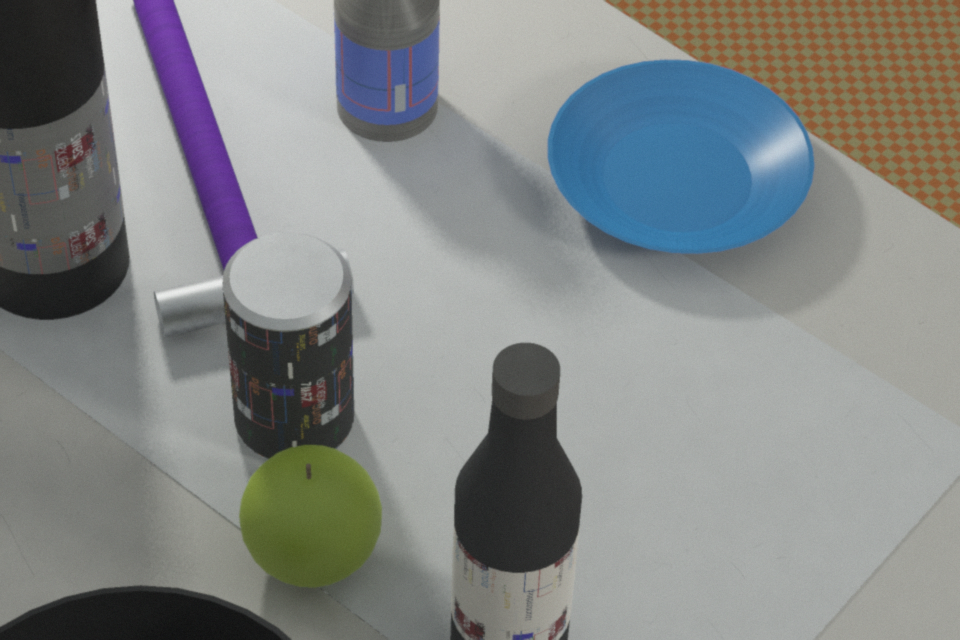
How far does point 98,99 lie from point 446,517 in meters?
0.29

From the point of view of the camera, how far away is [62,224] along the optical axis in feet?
4.29

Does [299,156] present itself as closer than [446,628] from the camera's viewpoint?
No

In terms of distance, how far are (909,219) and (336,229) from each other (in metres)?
0.34

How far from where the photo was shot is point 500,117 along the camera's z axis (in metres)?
1.48

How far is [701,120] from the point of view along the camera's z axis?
1472 mm

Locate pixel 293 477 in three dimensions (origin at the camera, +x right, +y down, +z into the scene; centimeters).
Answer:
(-9.4, 8.0, 121.7)

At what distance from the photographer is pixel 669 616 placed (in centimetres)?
125.0

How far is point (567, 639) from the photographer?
1214mm

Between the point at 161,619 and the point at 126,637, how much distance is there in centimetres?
2.3

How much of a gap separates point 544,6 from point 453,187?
17.0cm

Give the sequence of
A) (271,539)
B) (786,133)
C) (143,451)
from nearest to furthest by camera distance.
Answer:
(271,539) → (143,451) → (786,133)

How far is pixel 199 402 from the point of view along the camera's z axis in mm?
1331

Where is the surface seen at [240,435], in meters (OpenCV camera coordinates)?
(-0.130, 0.063, 1.307)

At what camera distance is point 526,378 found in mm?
1053

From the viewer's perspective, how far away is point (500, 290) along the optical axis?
138.8 centimetres

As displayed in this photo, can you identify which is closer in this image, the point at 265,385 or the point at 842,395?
the point at 265,385
